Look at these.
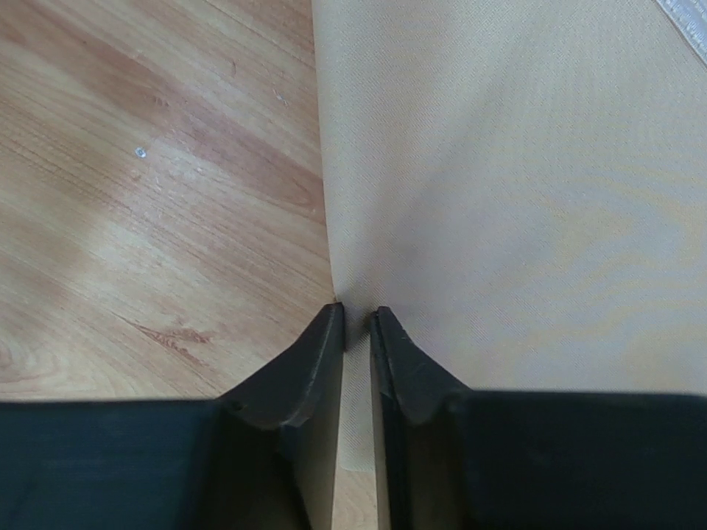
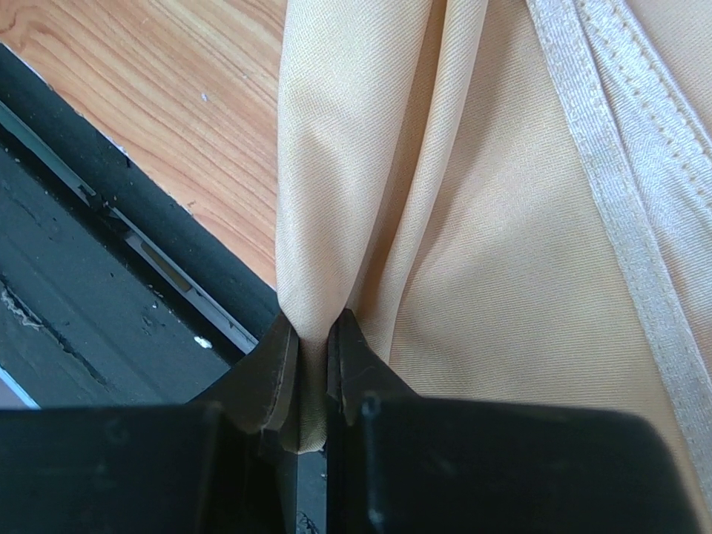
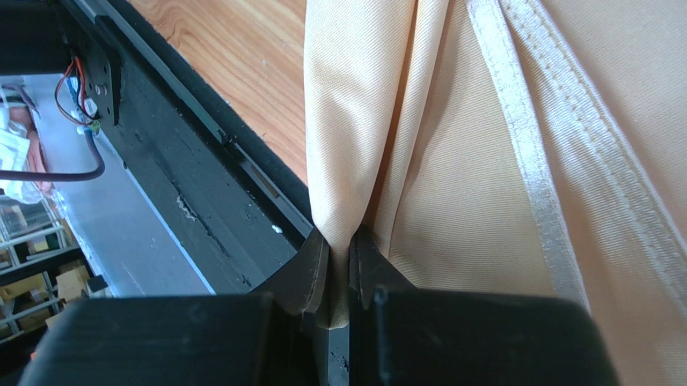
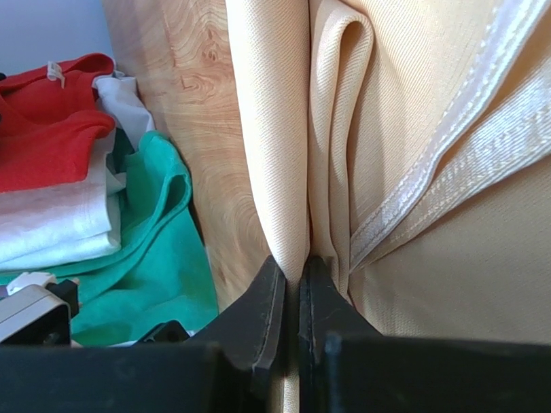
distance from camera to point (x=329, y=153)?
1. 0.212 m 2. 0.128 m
2
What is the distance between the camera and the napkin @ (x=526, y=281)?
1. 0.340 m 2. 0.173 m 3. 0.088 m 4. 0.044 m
3
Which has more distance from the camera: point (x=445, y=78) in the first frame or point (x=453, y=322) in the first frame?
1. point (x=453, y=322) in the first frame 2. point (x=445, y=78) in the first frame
1
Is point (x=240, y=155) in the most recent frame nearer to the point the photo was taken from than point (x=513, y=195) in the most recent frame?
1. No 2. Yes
1
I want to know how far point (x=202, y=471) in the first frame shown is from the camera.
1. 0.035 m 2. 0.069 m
1
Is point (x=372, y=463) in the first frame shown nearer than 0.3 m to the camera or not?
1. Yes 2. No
1
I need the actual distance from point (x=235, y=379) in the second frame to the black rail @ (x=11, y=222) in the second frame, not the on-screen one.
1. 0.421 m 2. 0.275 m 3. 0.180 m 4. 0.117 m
3
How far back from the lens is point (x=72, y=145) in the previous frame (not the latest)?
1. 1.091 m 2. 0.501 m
2
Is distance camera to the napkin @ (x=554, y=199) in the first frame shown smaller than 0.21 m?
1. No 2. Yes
2
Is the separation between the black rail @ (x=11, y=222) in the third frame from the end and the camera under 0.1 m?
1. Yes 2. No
2
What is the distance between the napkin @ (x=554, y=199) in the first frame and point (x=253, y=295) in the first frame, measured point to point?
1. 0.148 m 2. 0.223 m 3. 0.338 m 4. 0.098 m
4
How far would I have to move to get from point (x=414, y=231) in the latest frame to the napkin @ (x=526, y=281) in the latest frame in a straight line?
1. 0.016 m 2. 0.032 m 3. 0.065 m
2
